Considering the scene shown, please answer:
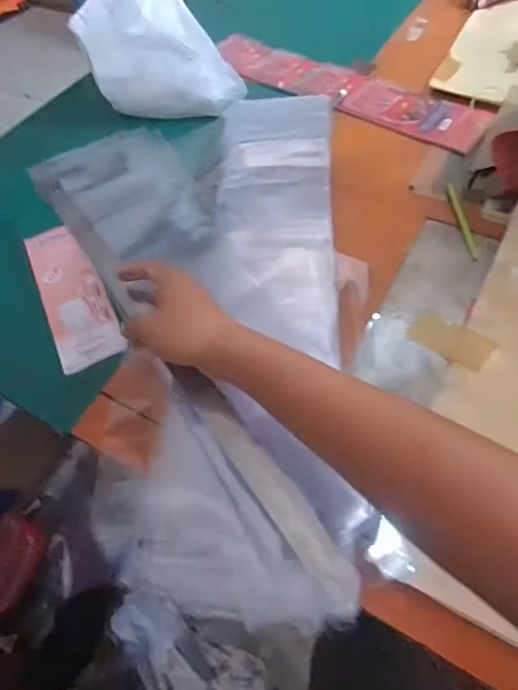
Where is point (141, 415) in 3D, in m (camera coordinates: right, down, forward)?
(-0.122, 0.073, 0.512)

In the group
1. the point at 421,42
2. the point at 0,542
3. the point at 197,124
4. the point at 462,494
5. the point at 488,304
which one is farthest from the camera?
the point at 0,542

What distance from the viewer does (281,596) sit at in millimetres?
393

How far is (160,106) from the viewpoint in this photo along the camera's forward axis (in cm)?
77.9

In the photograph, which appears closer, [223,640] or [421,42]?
[421,42]

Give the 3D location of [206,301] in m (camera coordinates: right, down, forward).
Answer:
(-0.042, -0.035, 0.386)

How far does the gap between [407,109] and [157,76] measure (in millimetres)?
407

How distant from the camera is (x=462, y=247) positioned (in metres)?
0.589

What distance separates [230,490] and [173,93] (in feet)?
2.127

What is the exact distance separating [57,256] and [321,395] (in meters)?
0.473

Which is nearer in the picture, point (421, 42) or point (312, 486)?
point (312, 486)

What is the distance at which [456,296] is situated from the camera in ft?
1.811

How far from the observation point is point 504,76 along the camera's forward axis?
794 millimetres

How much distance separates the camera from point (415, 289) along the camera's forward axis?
0.559 metres

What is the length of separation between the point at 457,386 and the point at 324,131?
423 mm

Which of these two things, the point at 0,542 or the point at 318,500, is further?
the point at 0,542

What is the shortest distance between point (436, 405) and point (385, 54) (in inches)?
28.15

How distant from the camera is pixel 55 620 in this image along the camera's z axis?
1.140 meters

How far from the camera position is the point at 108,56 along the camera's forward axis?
29.25 inches

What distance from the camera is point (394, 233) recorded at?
2.026 ft

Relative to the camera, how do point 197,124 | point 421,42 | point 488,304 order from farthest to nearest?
point 421,42 > point 197,124 > point 488,304

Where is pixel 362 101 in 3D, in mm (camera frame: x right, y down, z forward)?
(171, -402, 774)

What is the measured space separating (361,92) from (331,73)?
0.088 m
